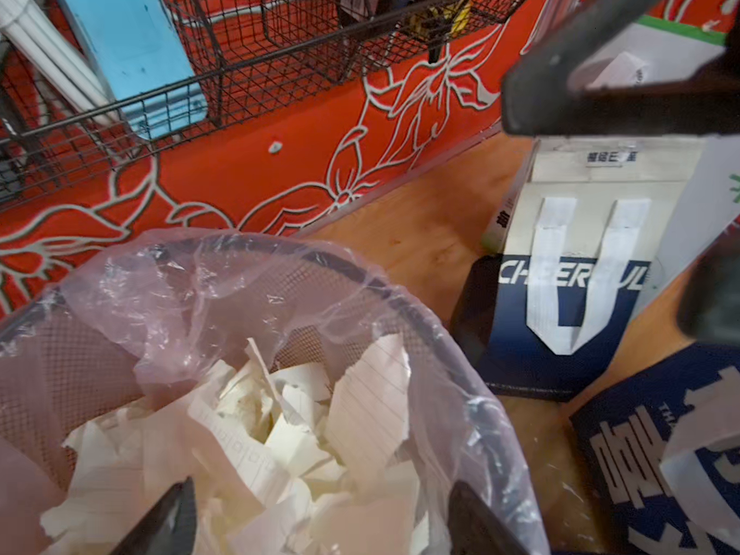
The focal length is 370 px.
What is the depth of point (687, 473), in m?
0.275
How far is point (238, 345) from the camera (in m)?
0.220
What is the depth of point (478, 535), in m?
0.077
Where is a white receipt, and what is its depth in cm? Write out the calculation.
Location: (366, 431)
Edge pixels: (365, 487), (369, 346)
Size in the image = √((369 - 365)² + (487 - 346)²) = 141 px
Real size ≈ 6.6 cm
Depth = focal length × real size / size in the image = 370 × 6.6 / 141 = 17.3 cm
